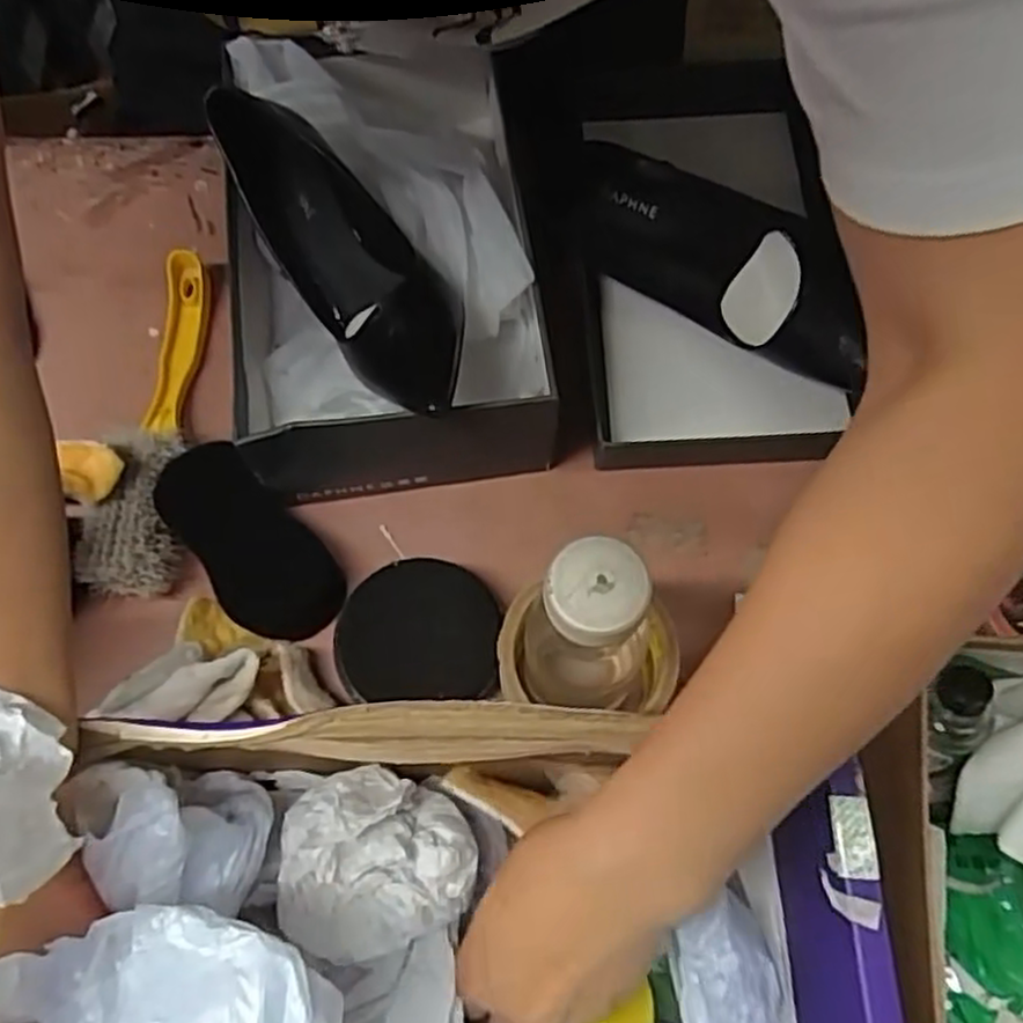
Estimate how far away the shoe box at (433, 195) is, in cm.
51.8
